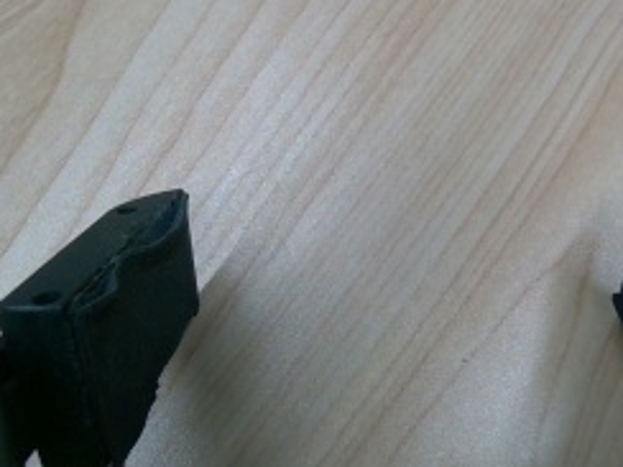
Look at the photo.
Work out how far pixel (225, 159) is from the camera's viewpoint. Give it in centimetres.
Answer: Estimated at 11.6 centimetres.
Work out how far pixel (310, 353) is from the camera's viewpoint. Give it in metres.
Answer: 0.098 metres.
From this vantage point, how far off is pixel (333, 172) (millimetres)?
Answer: Roughly 113 millimetres.
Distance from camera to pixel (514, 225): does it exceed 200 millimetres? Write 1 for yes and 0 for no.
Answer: 0
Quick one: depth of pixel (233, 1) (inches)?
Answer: It's roughly 5.3 inches from the lens.
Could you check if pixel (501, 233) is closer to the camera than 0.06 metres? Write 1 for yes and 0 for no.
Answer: 0
